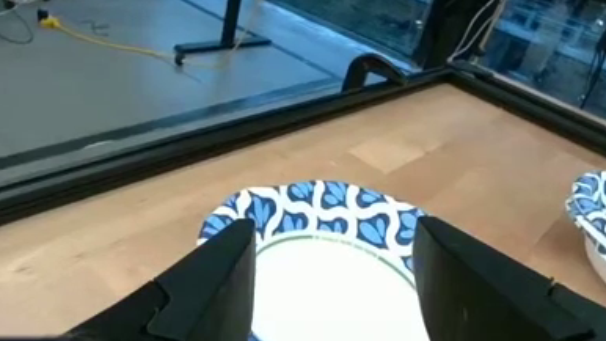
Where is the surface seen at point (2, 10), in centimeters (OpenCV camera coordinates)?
(-159.7, -85.0, 261.2)

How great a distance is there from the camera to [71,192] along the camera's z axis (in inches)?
13.47

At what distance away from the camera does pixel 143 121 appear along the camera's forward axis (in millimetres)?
2028

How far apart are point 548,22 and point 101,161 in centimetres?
307.7

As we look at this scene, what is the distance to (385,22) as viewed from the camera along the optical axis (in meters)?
3.320

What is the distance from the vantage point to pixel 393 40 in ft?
10.937

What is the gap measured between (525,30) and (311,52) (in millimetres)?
1268

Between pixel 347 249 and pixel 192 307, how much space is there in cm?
29.5

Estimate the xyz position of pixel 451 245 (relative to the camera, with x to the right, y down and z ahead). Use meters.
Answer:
(0.026, 0.013, 0.090)

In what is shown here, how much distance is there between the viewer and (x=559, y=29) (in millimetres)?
2873

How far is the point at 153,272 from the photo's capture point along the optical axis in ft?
1.008

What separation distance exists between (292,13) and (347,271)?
3653 millimetres

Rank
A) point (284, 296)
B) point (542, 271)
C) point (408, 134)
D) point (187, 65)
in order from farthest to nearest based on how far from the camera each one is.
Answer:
1. point (187, 65)
2. point (408, 134)
3. point (542, 271)
4. point (284, 296)

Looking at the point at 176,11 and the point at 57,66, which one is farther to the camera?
the point at 176,11

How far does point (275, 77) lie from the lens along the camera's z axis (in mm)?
2722

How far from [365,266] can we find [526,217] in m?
0.218

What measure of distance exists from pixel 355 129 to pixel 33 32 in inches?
97.00

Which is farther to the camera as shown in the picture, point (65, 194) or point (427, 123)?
point (427, 123)

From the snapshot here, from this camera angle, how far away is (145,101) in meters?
2.169

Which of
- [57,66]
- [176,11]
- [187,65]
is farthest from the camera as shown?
[176,11]

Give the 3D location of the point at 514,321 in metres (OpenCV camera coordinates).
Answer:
(0.027, 0.020, 0.067)

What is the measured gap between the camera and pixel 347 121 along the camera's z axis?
0.568 metres

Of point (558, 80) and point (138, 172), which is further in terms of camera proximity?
point (558, 80)
